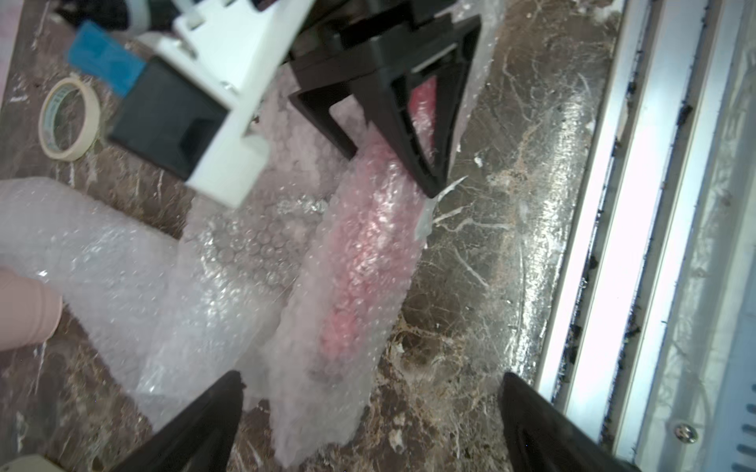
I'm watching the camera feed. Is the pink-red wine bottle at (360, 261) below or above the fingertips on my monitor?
In the 2D image, the pink-red wine bottle at (360, 261) is above the fingertips.
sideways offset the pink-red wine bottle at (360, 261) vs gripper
My estimate is 5 millimetres to the left.
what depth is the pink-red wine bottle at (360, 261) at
I'd say 148 millimetres.
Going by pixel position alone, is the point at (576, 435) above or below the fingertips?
The point at (576, 435) appears below the fingertips in the picture.
